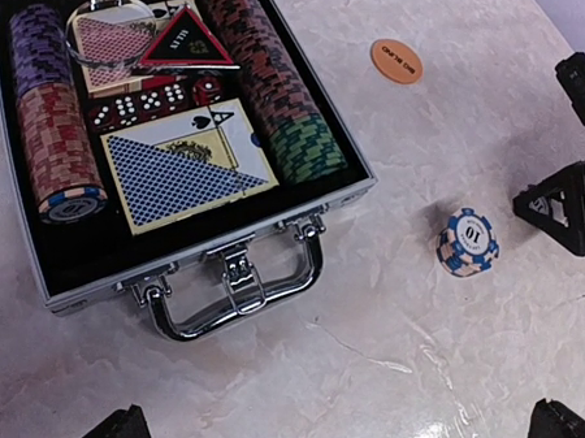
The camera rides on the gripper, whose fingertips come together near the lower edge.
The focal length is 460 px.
remaining fingertip advance to the orange disc at <395, 59>: 33.9 centimetres
the case handle at <250, 294> distance from fingertips: 15.9 centimetres
the orange disc at <395, 59> sideways correction: Right by 5.6 centimetres
